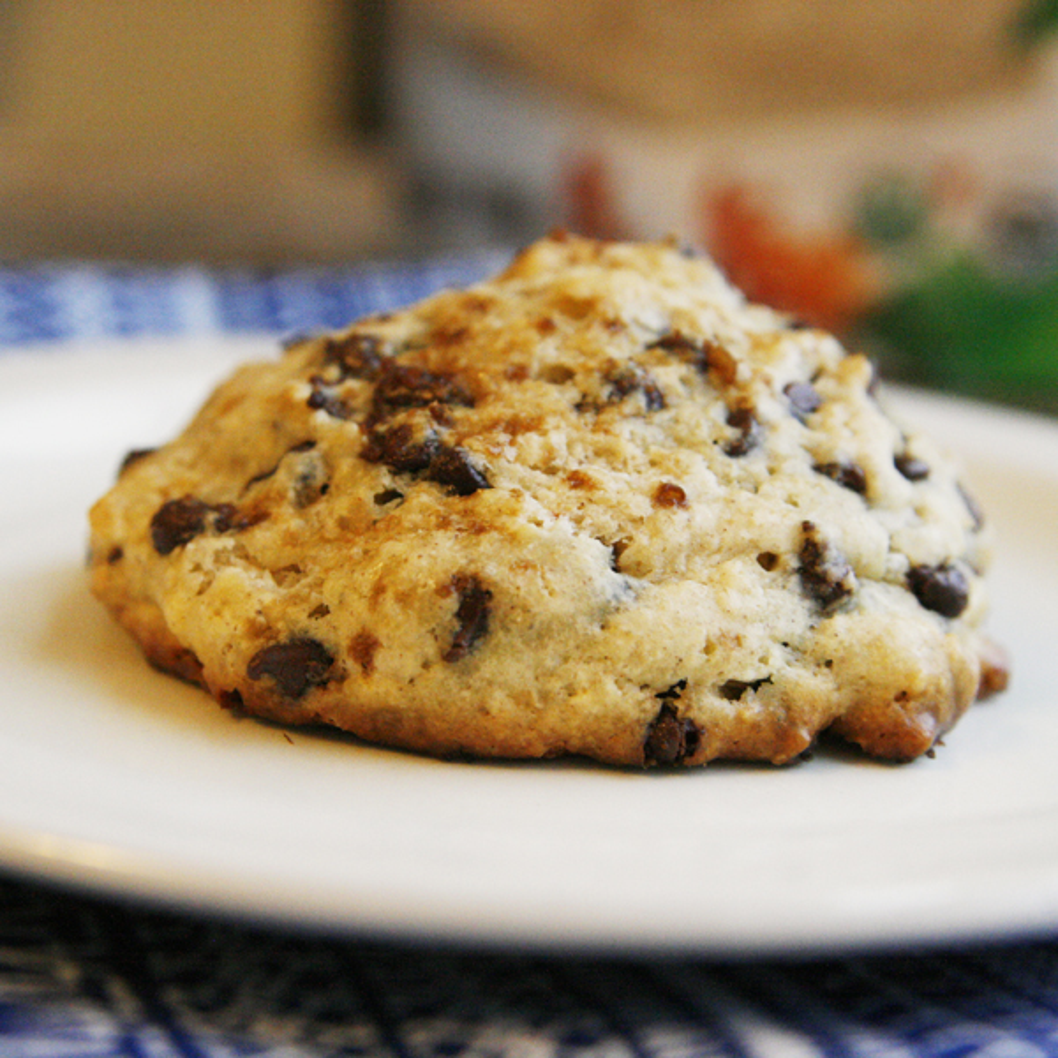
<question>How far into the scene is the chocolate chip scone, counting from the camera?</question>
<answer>17.2 cm</answer>
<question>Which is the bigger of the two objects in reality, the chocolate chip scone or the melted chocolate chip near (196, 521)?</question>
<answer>the chocolate chip scone</answer>
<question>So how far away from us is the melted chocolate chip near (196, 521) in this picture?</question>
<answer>18.4 cm</answer>
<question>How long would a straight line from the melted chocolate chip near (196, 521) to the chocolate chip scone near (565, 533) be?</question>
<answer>3.6 cm</answer>
